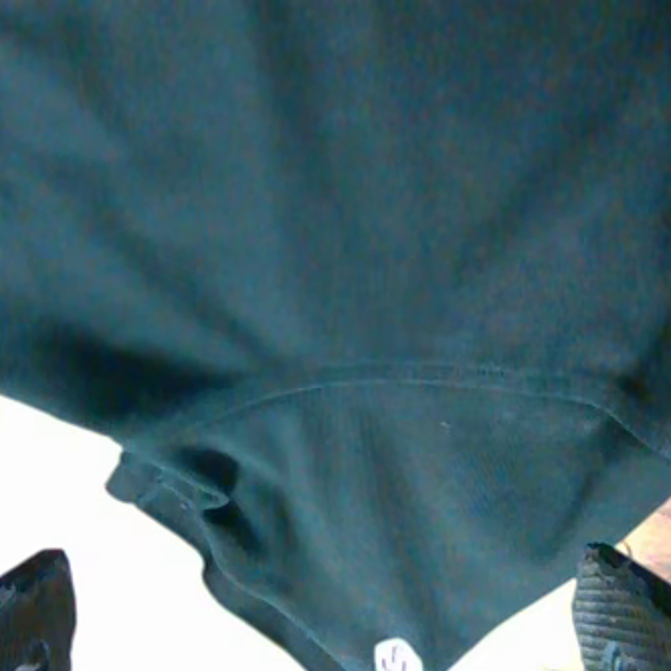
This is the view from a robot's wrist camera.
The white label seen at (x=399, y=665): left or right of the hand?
Measured against the claw, the white label seen at (x=399, y=665) lies right.

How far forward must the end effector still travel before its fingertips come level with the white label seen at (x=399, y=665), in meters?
Along where the gripper points, the separation between its tips and the white label seen at (x=399, y=665) is 0.111 m.

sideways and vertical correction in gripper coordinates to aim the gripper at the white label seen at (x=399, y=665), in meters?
Aligning the claw with the white label seen at (x=399, y=665) in the end effector's frame takes 0.031 m to the right and 0.143 m down.

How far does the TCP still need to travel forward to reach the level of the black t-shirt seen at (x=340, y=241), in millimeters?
Looking down the gripper's axis, the fingertips are behind the black t-shirt seen at (x=340, y=241) by 124 mm.

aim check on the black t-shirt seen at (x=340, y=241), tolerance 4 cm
Yes.

